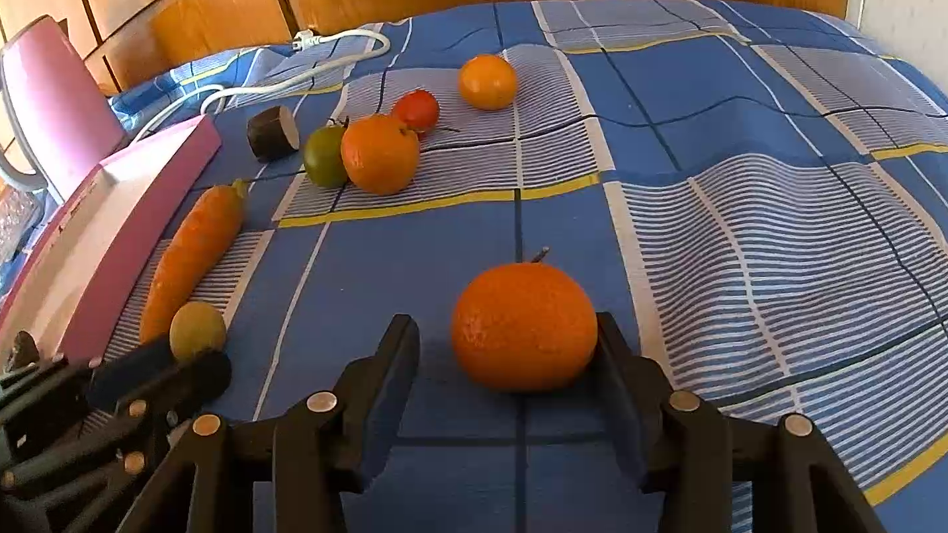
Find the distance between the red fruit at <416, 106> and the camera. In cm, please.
Its depth is about 22.1 cm.
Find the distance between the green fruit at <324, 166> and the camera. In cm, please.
Its depth is about 19.6 cm.
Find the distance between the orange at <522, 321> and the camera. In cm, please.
Its depth is about 9.7 cm.
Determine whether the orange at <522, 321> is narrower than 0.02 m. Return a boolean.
False
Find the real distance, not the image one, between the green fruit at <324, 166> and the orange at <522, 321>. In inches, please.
5.8 in
